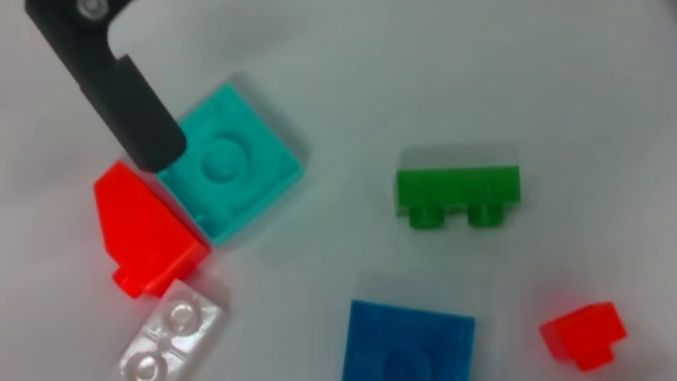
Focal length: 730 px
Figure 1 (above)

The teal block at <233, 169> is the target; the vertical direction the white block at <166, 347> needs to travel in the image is up.
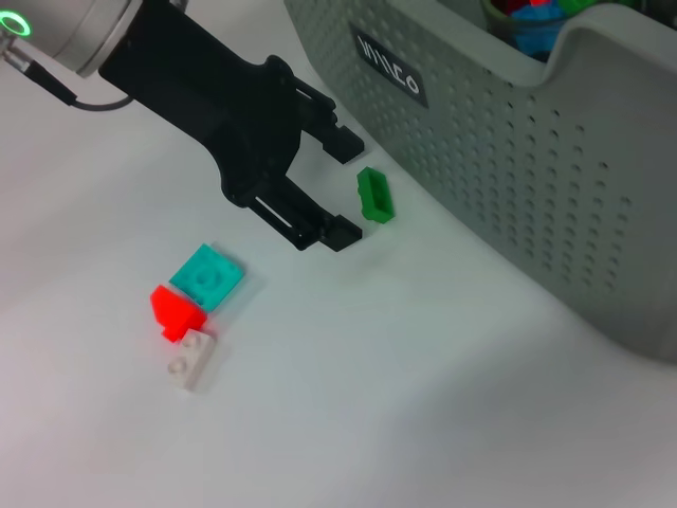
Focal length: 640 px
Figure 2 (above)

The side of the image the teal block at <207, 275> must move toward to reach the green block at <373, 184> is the right.
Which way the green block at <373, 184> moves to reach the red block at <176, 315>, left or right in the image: left.
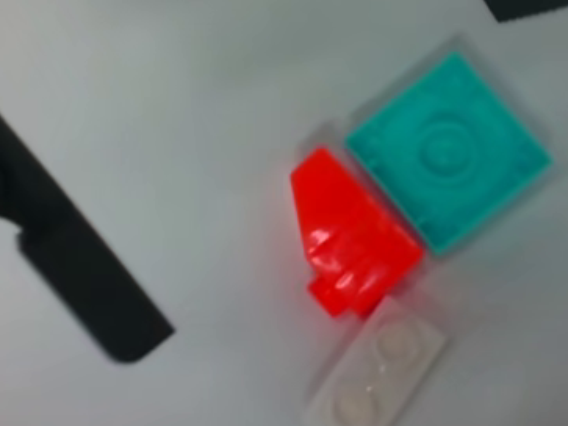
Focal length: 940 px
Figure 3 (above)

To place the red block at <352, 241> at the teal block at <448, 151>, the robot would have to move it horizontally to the right in the image.
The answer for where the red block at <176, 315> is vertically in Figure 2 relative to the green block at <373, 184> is down.
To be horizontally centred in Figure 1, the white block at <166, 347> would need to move right.
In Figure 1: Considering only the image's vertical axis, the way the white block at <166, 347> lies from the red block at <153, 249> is down.
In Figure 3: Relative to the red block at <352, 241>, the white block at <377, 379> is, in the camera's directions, 1 centimetre to the right, 3 centimetres down and 0 centimetres back.
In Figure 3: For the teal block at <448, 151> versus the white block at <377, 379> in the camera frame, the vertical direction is up.
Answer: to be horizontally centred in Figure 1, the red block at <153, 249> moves right.
